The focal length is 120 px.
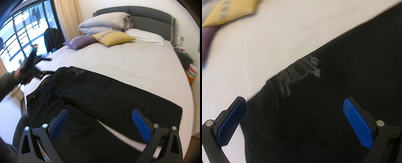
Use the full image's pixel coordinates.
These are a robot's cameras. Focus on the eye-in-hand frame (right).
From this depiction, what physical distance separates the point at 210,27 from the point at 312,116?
2.246 ft

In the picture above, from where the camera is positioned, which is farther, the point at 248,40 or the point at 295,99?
the point at 248,40

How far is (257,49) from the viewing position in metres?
0.357

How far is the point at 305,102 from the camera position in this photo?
232 mm

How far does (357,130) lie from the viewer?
0.088 metres

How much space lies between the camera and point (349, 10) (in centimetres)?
34.3

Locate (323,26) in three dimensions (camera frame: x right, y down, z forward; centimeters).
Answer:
(7.0, -17.0, 33.5)

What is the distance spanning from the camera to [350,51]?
10.42 inches

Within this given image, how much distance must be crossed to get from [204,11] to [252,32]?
2.144 feet

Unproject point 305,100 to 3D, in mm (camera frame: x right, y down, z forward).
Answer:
(8, 38, 233)

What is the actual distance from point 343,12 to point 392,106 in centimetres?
33.7

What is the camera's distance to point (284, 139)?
0.207 meters

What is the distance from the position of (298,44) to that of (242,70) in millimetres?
190

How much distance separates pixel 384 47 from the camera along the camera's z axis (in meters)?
0.247

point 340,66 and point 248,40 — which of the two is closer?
point 340,66

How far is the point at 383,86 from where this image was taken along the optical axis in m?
0.209

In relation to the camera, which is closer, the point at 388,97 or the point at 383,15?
the point at 388,97
